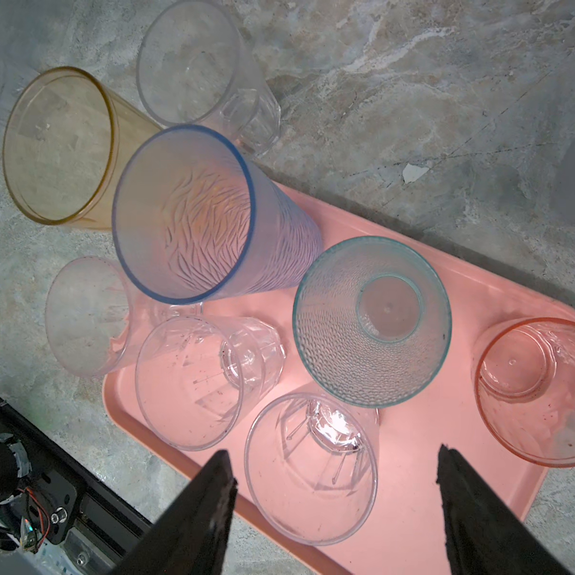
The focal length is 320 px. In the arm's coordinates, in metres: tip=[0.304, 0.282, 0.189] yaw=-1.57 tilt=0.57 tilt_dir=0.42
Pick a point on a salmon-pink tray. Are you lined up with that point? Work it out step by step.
Salmon-pink tray: pixel (398, 544)
Where the gripper would land: (363, 402)
Error right in the image ≈ 0.012 m
Error up in the image ≈ -0.139 m
Image right, in the arm's axes = (cos(yaw), sin(yaw)) = (cos(-1.57), sin(-1.57)) = (0.001, -1.000)
Image up, in the arm's axes = (-sin(yaw), cos(yaw)) = (1.000, 0.001)
Move = error right · image right + error up · image up = 0.012 · (0.001, -1.000) + (-0.139) · (1.000, 0.001) = (-0.139, -0.012) m
Goal = tip + move = (0.304, 0.282) + (-0.139, -0.012) = (0.165, 0.270) m
Distance to move = √((-0.139)² + (-0.012)²) = 0.140 m
Lined up (within 0.02 m)? 0.140 ≥ 0.02, so no
